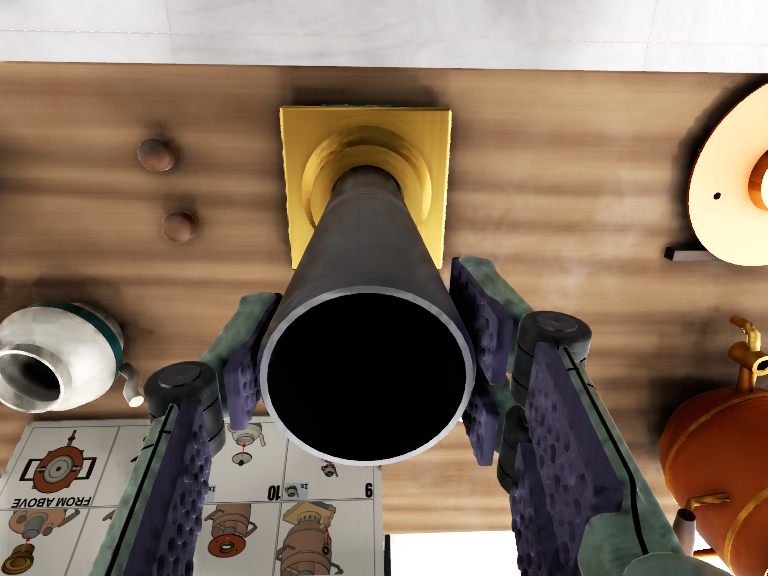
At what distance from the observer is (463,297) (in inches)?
4.81

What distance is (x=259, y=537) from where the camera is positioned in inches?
16.80

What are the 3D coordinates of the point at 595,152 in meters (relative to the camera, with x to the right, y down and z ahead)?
(0.209, -0.134, 0.409)

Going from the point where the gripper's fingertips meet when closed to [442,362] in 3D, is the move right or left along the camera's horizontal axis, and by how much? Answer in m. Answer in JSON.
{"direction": "right", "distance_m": 0.024}

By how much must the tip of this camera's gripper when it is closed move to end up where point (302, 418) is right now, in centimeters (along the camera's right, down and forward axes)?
(-1.8, 2.2, -1.0)

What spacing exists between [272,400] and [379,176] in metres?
0.21

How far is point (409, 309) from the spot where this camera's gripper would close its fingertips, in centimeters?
6.2

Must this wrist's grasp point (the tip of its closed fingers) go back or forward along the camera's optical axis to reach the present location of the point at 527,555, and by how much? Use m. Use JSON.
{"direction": "back", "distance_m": 0.052}

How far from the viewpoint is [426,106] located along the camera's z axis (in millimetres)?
388

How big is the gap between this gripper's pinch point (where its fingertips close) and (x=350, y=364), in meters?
0.03

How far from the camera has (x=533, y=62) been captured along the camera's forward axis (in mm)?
1041

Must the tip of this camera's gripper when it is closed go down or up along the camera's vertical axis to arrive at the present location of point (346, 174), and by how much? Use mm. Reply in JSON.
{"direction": "up", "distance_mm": 106}

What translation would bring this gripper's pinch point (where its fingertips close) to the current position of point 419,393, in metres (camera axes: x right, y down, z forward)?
(0.017, 0.018, 0.005)

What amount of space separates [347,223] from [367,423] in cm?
7.0

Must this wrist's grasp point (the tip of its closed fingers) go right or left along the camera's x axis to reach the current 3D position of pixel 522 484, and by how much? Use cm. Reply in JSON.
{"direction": "right", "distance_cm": 3.4}

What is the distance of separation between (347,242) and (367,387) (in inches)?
2.12

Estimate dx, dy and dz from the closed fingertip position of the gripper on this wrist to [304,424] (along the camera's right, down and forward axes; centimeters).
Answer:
(-1.7, 2.3, -1.1)

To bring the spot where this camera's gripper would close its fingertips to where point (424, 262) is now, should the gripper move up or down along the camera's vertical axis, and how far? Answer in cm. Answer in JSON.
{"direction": "up", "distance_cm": 2.4}

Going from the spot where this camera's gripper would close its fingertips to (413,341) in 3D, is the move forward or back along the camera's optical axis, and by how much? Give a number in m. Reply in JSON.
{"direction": "forward", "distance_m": 0.034}

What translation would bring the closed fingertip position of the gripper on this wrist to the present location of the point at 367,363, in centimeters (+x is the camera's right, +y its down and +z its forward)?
(-0.1, 1.3, 3.3)
